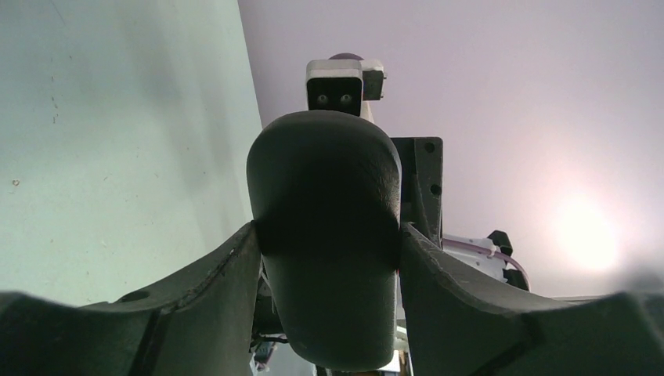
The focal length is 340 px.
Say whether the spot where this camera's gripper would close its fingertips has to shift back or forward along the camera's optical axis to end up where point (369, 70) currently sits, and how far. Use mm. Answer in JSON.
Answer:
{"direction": "forward", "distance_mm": 102}

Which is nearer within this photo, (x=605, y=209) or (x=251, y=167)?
(x=251, y=167)

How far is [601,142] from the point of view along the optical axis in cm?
71.8

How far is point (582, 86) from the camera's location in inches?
27.02

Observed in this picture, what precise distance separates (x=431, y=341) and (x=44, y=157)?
0.945 feet

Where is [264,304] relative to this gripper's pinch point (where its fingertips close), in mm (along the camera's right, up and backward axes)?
(-113, -173, -406)

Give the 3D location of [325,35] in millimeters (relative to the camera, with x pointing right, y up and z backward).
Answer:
(-17, 322, -703)

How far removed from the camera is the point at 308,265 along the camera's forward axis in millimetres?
130

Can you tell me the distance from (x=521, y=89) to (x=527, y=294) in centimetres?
75.8

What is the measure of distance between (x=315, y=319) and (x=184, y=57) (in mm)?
418

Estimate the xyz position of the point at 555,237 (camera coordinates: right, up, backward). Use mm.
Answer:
(534, -117, -802)

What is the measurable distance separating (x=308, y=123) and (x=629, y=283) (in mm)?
1057

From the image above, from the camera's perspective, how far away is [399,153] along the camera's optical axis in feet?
0.838

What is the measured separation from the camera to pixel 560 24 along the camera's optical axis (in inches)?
25.79

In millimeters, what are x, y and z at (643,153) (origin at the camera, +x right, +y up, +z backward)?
(667, 76, -718)

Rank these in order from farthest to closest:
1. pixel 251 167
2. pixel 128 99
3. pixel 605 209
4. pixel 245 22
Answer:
pixel 605 209 → pixel 245 22 → pixel 128 99 → pixel 251 167

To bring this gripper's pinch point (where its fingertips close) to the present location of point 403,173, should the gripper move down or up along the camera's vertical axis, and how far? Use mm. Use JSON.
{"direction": "up", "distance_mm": 30}

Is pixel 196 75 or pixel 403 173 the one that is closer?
pixel 403 173

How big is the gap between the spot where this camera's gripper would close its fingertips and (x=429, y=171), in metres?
0.117

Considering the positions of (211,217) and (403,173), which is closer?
(403,173)

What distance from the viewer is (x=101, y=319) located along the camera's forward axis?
0.147 ft

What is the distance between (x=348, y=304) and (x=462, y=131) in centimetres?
68.9

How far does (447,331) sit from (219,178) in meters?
0.478

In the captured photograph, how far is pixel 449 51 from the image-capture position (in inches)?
27.23

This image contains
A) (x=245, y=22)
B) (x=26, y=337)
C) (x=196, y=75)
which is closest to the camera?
(x=26, y=337)

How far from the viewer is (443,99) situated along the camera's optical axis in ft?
2.374

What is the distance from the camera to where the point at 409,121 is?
0.746m
